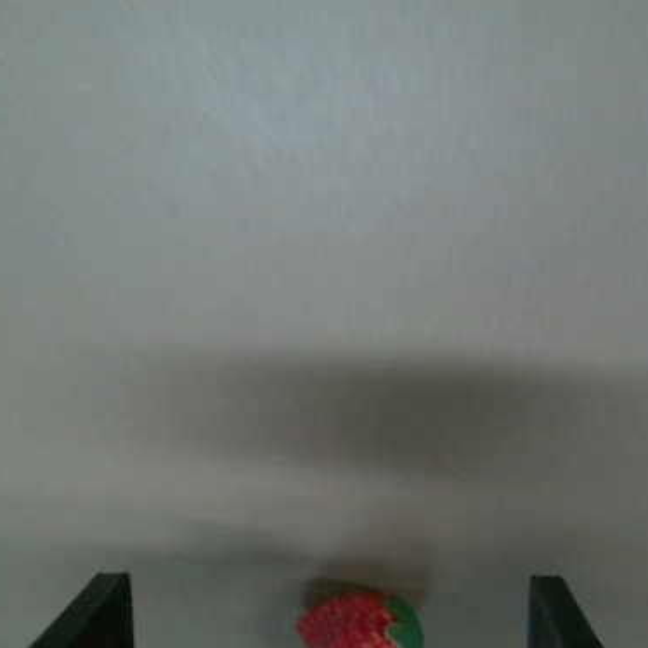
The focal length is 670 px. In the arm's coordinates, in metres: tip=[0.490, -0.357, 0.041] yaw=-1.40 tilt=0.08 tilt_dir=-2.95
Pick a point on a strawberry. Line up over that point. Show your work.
Strawberry: at (364, 647)
Spot straight below the gripper: (341, 512)
Error right in the picture: about 0.007 m
Error up in the picture: about -0.034 m
Picture right, in the arm's axes = (cos(yaw), sin(yaw)) = (cos(-1.40), sin(-1.40)) = (0.170, -0.985)
Picture up, in the arm's axes = (-sin(yaw), cos(yaw)) = (0.985, 0.170)
Move = error right * picture right + error up * picture up = 0.007 * (0.170, -0.985) + (-0.034) * (0.985, 0.170) = (-0.032, -0.013) m
Goal = tip + move = (0.490, -0.357) + (-0.032, -0.013) = (0.458, -0.370) m
Length of the move = sqrt((-0.032)^2 + (-0.013)^2) = 0.035 m
Lined up to begin with (within 0.02 m)? 0.035 >= 0.02, so no
